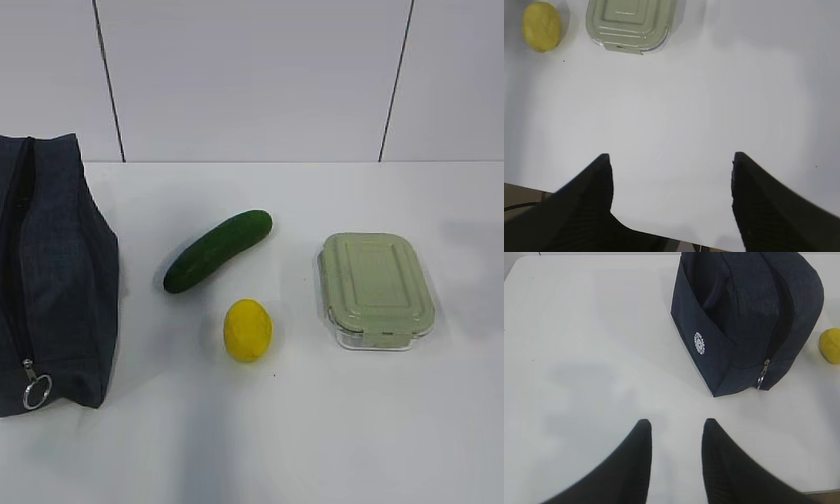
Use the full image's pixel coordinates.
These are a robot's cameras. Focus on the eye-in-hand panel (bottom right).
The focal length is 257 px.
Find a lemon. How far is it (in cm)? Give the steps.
Pixel: (830, 346)
Opposite edges: (829, 328), (829, 362)
Span in pixels = 362 - 328 = 34 px
Actual span ≈ 5.4 cm
Distance from the camera = focal length · actual span / span in pixels = 257 · 5.4 / 34 = 40.8 cm
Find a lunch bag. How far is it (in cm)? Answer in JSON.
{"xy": [745, 315], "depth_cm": 25.9}
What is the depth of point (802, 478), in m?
0.315
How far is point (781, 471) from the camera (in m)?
0.318
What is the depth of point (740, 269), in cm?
26.8
